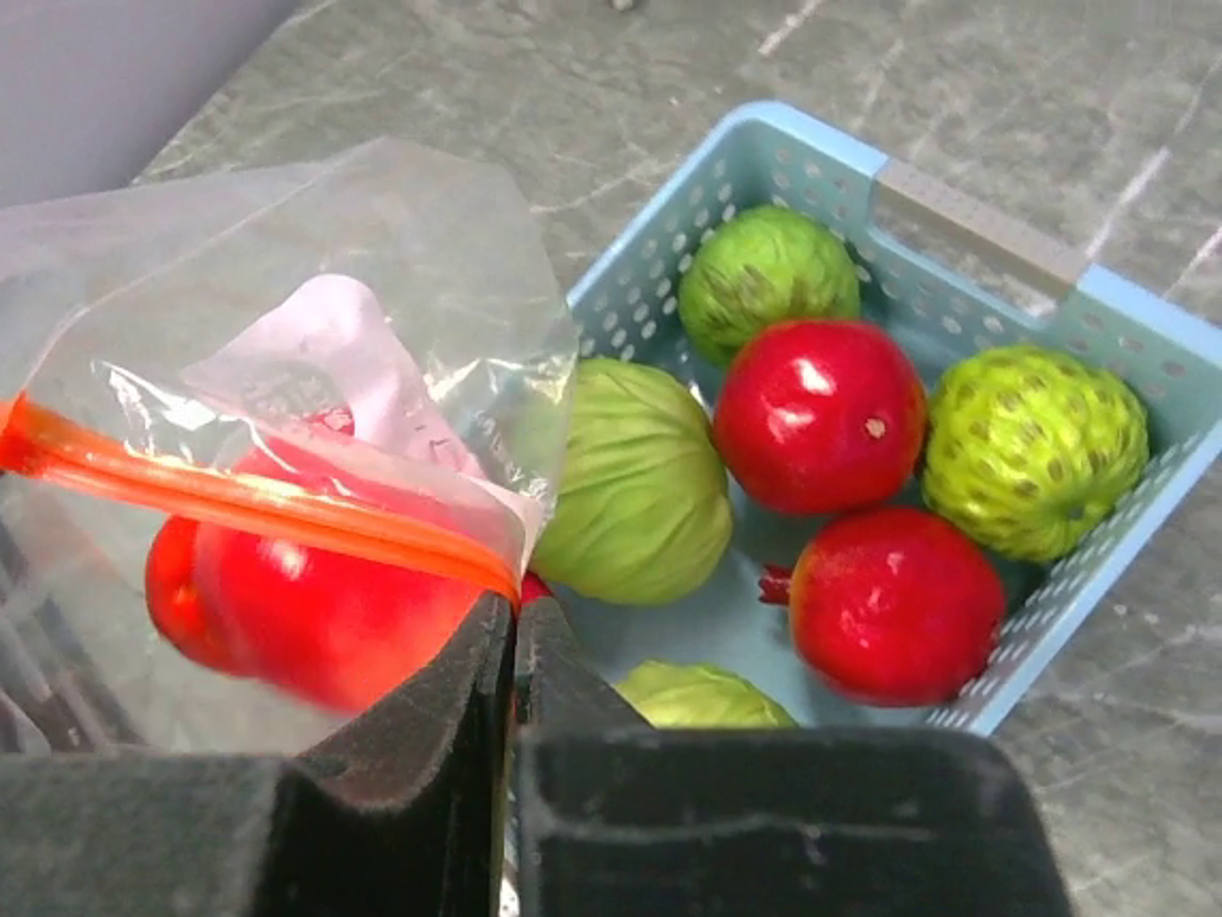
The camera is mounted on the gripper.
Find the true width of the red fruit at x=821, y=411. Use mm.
74 millimetres
